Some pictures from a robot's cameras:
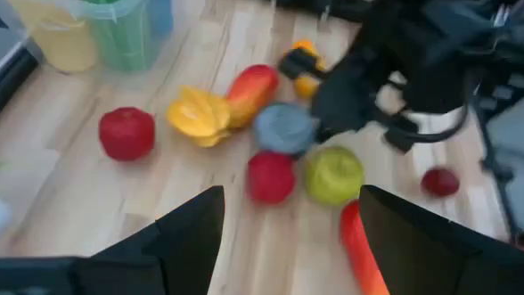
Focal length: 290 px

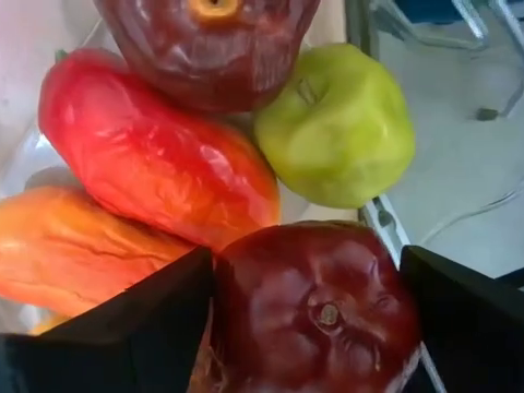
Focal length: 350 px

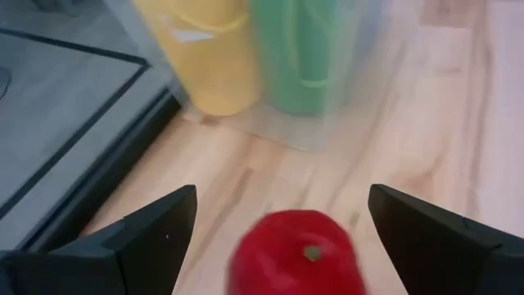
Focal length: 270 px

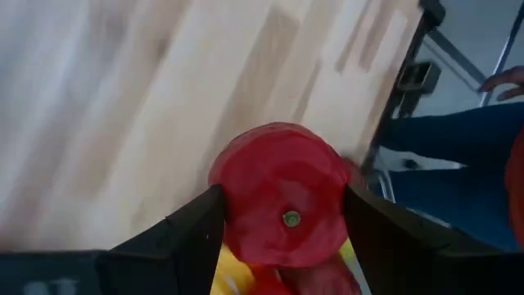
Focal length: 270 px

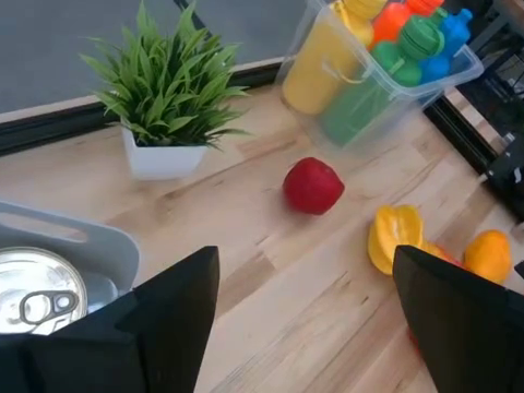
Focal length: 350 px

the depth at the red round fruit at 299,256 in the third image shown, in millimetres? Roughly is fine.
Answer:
I'd estimate 109 mm.
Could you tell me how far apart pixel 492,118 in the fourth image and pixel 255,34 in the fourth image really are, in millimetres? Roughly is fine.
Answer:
Somewhere around 655 mm.
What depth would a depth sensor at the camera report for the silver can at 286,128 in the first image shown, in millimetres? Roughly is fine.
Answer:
Roughly 361 mm from the viewpoint.
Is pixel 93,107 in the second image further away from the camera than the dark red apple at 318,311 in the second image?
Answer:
yes
